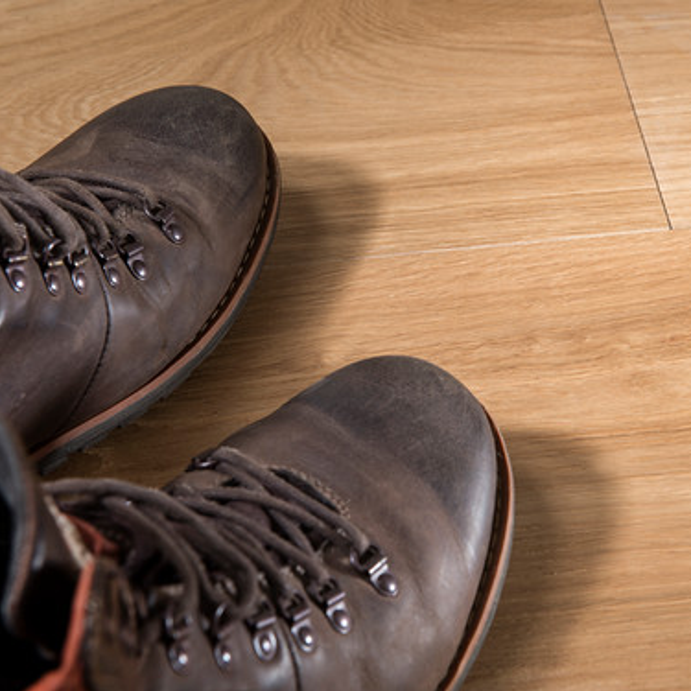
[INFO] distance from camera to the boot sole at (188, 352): 57.9 cm
